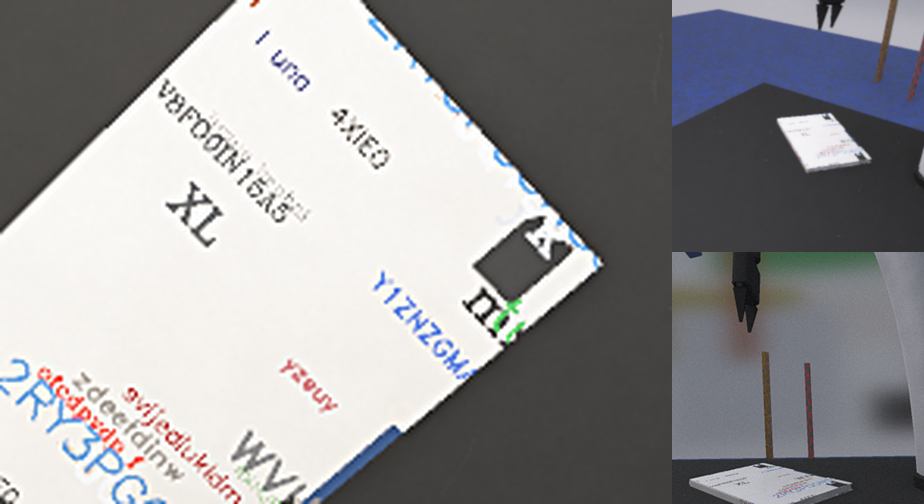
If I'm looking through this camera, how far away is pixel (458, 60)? 38.8 cm.
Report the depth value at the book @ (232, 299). 39.8 cm.
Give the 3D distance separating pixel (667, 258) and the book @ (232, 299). 15.6 cm.
